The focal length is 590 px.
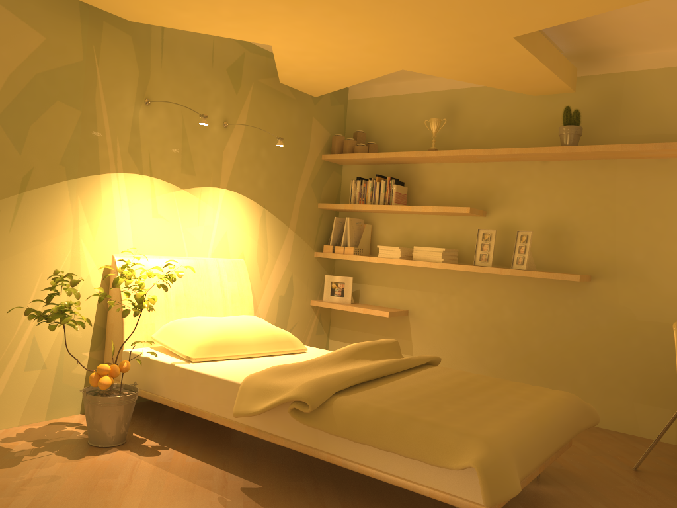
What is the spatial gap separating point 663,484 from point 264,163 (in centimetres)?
312

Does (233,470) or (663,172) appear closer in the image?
(233,470)

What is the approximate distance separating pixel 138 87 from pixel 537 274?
269 cm

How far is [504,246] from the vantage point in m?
4.20

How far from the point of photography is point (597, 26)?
11.0ft

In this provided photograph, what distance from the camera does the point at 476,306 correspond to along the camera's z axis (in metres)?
4.31

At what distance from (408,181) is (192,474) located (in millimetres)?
2887

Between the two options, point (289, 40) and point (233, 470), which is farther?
point (289, 40)

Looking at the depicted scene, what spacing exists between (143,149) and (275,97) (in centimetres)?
123

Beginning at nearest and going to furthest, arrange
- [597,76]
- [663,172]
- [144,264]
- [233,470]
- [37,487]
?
[37,487] → [233,470] → [144,264] → [663,172] → [597,76]

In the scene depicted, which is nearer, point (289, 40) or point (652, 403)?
point (289, 40)

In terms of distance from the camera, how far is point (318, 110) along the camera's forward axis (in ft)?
15.5

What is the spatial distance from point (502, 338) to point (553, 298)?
0.47 meters

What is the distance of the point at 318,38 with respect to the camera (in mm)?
3190

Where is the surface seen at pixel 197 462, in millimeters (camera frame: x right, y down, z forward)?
(-647, 953, 2688)

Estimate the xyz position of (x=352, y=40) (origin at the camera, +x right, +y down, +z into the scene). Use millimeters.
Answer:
(77, -1157, 3180)

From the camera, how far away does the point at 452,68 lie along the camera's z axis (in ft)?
11.5

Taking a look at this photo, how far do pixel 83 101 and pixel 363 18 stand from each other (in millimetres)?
1540

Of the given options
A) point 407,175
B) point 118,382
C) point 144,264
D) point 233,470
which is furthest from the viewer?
point 407,175

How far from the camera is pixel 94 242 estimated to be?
10.6 ft

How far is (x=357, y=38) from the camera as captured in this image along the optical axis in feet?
10.3

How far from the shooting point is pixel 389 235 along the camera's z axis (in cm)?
476

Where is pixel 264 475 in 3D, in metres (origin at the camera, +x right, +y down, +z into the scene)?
(-0.33, 0.98, 2.59)
